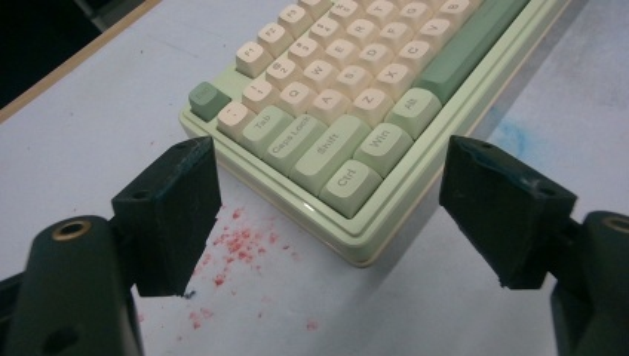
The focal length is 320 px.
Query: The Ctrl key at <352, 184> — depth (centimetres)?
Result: 13.1 centimetres.
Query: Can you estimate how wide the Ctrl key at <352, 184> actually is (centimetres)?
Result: 1.7 centimetres.
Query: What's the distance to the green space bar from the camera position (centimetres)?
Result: 15.2 centimetres.
